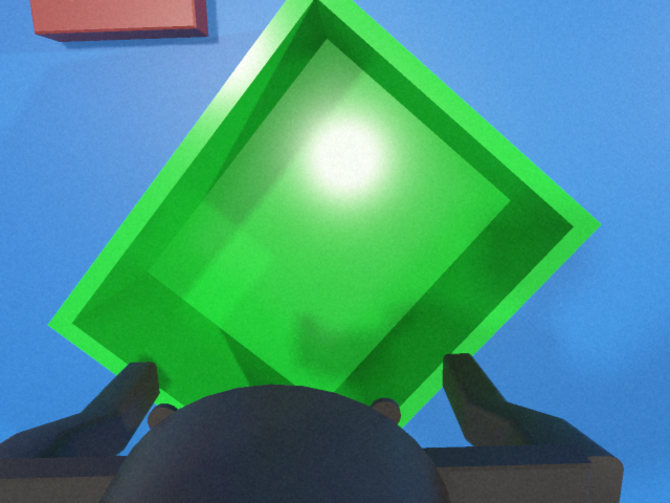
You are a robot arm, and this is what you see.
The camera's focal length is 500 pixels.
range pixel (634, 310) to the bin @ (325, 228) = 16.1 centimetres
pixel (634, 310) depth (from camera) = 25.4 centimetres
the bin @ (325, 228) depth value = 24.7 centimetres
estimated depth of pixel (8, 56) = 23.6 centimetres
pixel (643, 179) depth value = 23.9 centimetres
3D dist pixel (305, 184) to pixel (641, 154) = 15.8 centimetres
